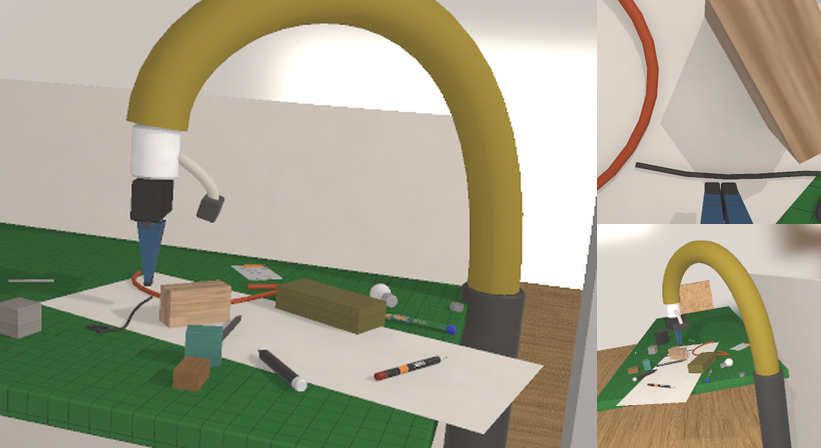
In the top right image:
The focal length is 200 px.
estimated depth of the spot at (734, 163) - 0.136 metres
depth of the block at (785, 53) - 0.075 metres
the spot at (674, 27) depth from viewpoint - 0.111 metres
